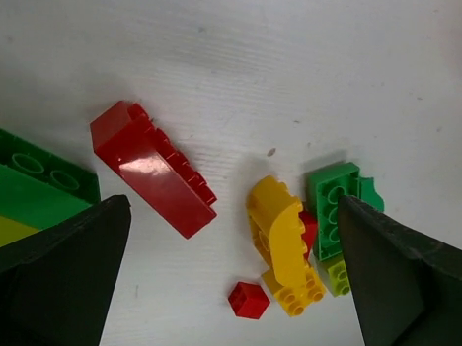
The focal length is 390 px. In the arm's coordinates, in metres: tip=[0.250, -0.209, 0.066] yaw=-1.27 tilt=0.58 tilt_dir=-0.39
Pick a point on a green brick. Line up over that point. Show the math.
Green brick: pixel (20, 182)
Spot straight below the gripper: (190, 146)
Offset right in the picture ≈ -0.073 m
Offset up in the picture ≈ 0.010 m (measured parallel to the ground, though from here the point appears below the landing spot)
Picture right, in the arm's axes = (cos(yaw), sin(yaw)) = (cos(-1.27), sin(-1.27)) = (0.296, -0.955)
Picture up, in the arm's axes = (-sin(yaw), cos(yaw)) = (0.955, 0.296)
Move = offset right × picture right + offset up × picture up = -0.073 × (0.296, -0.955) + 0.010 × (0.955, 0.296) = (-0.012, 0.073) m
Target = tip + move = (0.250, -0.209) + (-0.012, 0.073) = (0.238, -0.136) m
Distance to move = √((-0.012)² + 0.073²) = 0.074 m
Lined up already (within 0.02 m)? 0.074 ≥ 0.02, so no
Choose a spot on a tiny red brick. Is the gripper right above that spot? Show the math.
Tiny red brick: pixel (248, 299)
Spot straight below the gripper: (190, 146)
Offset right in the picture ≈ 0.027 m
Offset up in the picture ≈ -0.107 m
Picture right, in the arm's axes = (cos(yaw), sin(yaw)) = (cos(-1.27), sin(-1.27)) = (0.296, -0.955)
Picture up, in the arm's axes = (-sin(yaw), cos(yaw)) = (0.955, 0.296)
Move = offset right × picture right + offset up × picture up = 0.027 × (0.296, -0.955) + (-0.107) × (0.955, 0.296) = (-0.094, -0.057) m
Target = tip + move = (0.250, -0.209) + (-0.094, -0.057) = (0.156, -0.266) m
Distance to move = √((-0.094)² + (-0.057)²) = 0.110 m
Lined up (within 0.02 m)? 0.110 ≥ 0.02, so no
